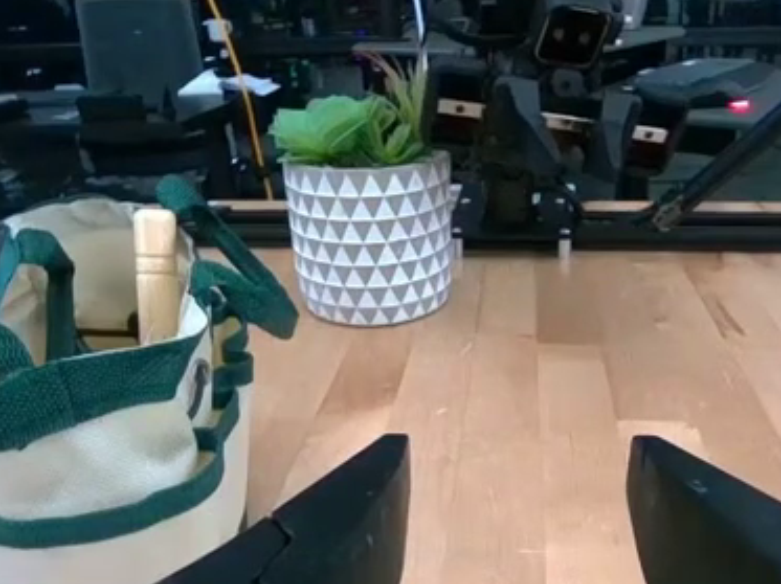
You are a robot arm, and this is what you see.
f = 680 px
the white patterned pot width, estimated: 4.9 inches
farther one between the wooden handle and the white patterned pot: the white patterned pot
